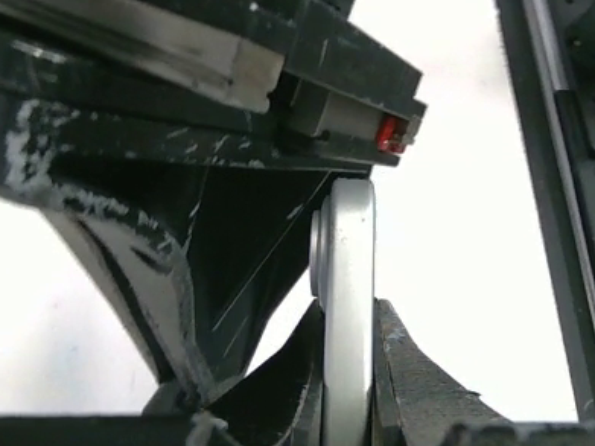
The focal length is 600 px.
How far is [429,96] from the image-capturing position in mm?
441

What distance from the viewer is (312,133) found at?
10.1cm

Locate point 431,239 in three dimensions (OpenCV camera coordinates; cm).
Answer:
(9.0, 1.1, 39.3)

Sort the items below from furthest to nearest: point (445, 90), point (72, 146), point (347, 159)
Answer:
1. point (445, 90)
2. point (347, 159)
3. point (72, 146)

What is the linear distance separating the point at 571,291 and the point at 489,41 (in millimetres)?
211

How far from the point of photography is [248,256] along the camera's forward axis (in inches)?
5.53

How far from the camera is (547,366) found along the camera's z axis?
1.205 ft

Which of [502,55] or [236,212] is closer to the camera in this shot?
[236,212]

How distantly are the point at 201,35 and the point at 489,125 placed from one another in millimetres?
407

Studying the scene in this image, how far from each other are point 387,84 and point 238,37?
0.049m

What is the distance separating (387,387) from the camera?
0.090 metres

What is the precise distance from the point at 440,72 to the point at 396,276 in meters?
0.172

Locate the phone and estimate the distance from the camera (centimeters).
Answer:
(344, 242), 9.8 centimeters

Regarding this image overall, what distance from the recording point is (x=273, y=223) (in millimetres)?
140

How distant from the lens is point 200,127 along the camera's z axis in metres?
0.081

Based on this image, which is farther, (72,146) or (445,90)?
(445,90)

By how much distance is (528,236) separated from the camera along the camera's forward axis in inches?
15.89

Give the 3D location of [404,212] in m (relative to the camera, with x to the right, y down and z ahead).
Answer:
(0.072, -0.007, 0.399)
